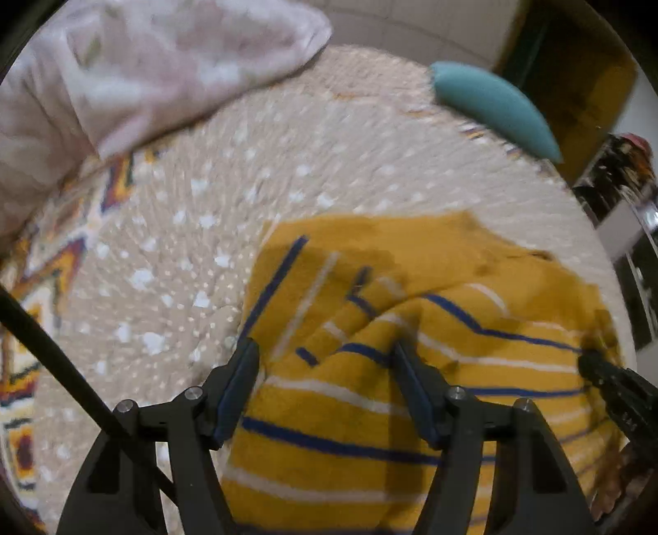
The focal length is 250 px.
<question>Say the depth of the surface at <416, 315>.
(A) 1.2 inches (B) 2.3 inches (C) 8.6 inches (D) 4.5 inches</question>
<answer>(D)</answer>
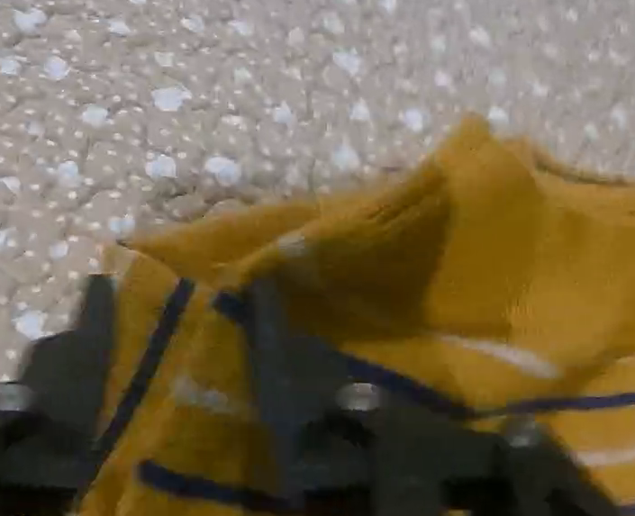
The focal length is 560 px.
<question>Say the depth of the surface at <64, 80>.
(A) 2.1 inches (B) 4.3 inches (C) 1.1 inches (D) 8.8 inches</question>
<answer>(D)</answer>
